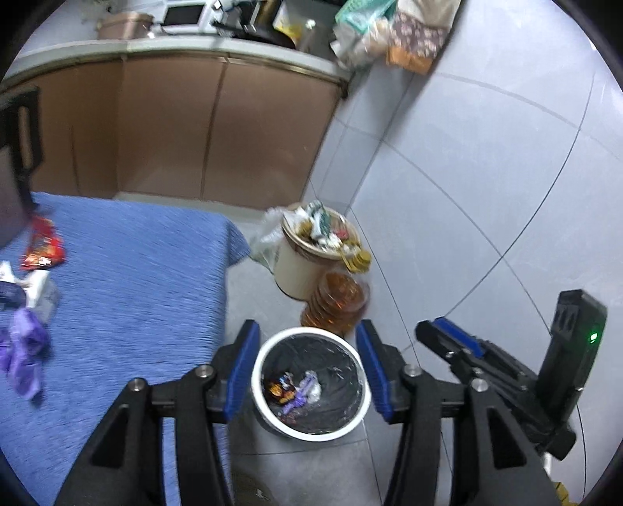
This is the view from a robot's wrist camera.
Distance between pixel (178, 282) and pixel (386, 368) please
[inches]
9.8 inches.

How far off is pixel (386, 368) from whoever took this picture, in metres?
0.081 metres.

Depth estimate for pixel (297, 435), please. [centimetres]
32.8 centimetres.

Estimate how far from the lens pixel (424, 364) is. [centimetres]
46.3 centimetres.

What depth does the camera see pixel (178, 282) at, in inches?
9.9 inches.

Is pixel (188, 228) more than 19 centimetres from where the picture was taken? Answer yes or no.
Yes.

